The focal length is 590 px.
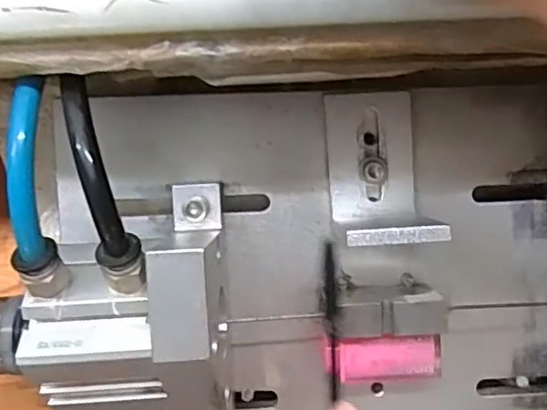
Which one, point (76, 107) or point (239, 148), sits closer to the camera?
point (76, 107)

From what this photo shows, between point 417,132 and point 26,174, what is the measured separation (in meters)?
0.158

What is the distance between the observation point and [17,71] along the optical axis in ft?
0.617

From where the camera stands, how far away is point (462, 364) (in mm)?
266

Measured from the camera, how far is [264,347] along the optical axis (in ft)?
0.881

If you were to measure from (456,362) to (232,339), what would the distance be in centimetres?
10.2

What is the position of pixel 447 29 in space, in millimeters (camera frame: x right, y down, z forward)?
(54, -54, 177)

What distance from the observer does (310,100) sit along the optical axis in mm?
256

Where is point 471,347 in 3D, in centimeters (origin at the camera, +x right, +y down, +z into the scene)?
(9.2, 6.5, 26.6)

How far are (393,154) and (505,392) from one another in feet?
0.401

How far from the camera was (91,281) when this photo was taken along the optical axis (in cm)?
21.7

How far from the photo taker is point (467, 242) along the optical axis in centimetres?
26.1

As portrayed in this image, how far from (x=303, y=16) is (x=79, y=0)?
0.215 ft

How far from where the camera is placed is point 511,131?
259 millimetres

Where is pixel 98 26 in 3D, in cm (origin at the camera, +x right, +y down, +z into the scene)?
(-5.2, -5.3, 17.7)

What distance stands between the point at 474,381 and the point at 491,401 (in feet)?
0.041

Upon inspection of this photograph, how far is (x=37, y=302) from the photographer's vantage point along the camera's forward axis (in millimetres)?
208

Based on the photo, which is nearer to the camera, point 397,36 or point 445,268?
point 397,36

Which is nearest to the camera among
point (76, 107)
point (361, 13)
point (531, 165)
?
point (361, 13)

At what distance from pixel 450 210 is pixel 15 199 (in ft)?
0.576

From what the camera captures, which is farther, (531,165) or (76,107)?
(531,165)

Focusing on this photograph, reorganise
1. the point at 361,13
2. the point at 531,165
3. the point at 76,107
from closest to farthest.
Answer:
the point at 361,13 < the point at 76,107 < the point at 531,165

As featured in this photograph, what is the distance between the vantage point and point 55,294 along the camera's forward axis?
0.682 feet
